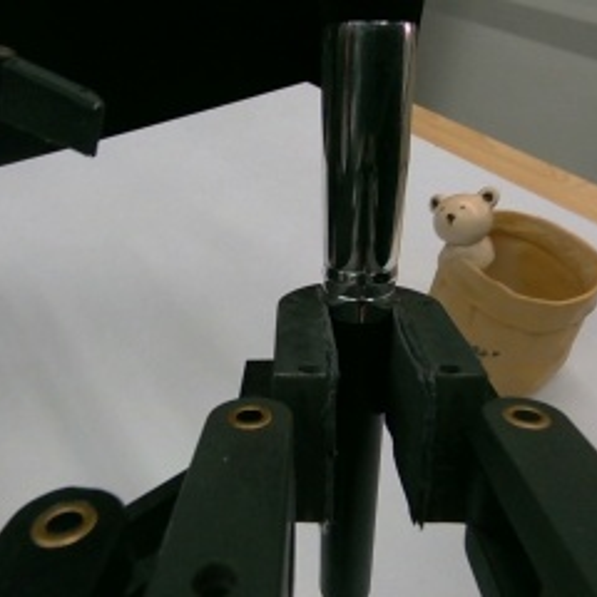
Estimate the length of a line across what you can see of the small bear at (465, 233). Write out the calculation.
Real size ≈ 2.9 cm
Opposite edges: (465, 195), (465, 257)
Size in the image = 257 − 195 = 62 px
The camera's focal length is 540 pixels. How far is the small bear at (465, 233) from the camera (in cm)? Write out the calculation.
Depth = focal length × real size / size in the image = 540 × 2.9 / 62 = 25.3 cm
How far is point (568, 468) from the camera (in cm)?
6.0
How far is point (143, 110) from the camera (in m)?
1.154
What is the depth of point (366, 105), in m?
0.084
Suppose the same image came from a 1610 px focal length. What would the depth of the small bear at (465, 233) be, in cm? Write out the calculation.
Depth = focal length × real size / size in the image = 1610 × 2.9 / 62 = 75.3 cm
